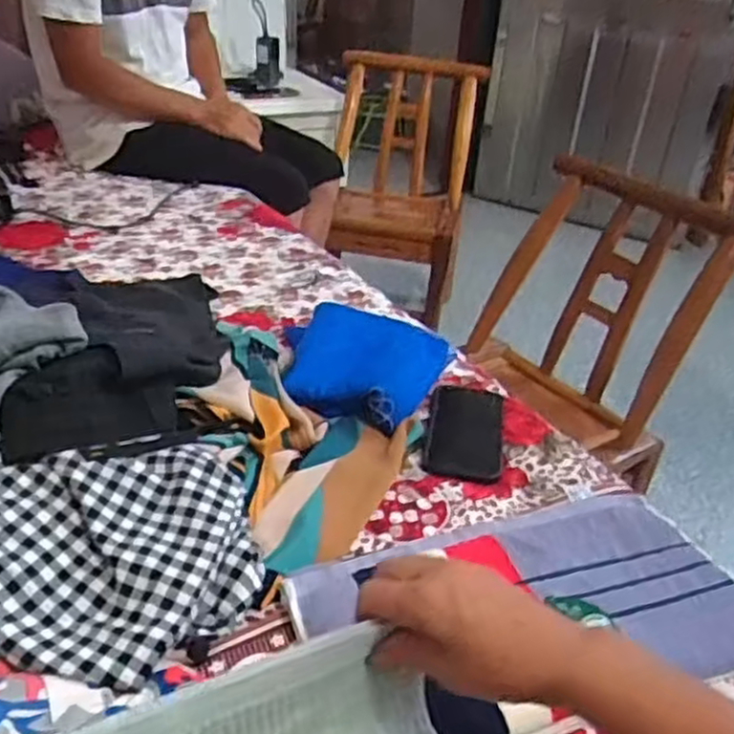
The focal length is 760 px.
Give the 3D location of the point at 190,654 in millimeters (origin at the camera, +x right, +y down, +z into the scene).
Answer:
(-125, 203, 539)

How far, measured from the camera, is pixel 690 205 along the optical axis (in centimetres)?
109.2

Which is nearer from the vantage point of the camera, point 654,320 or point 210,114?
point 654,320

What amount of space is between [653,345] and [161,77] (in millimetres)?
1006

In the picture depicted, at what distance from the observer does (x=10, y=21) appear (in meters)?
1.649

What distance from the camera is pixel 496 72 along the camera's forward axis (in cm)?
245.6

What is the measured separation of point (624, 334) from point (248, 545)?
765 millimetres

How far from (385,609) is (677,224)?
87.8 centimetres

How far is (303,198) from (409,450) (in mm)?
801

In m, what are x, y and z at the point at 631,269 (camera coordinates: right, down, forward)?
(0.396, -0.147, 1.150)

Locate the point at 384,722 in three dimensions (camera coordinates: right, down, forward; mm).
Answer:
(10, 206, 444)

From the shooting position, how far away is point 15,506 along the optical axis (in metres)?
0.588

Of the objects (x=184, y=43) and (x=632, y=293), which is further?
(x=184, y=43)

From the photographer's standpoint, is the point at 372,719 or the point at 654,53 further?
the point at 654,53

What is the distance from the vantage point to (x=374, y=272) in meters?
2.123

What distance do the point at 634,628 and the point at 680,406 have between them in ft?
4.029

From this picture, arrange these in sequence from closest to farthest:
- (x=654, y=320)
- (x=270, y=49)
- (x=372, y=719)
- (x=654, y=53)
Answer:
1. (x=372, y=719)
2. (x=654, y=320)
3. (x=270, y=49)
4. (x=654, y=53)

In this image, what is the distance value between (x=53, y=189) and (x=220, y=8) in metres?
0.928

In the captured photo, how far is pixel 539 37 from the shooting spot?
2.345m

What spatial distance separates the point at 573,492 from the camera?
0.706 metres

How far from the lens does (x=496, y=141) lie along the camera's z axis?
2.553m

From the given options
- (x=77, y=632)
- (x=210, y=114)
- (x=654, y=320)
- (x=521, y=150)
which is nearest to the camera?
(x=77, y=632)

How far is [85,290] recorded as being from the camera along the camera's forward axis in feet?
3.171
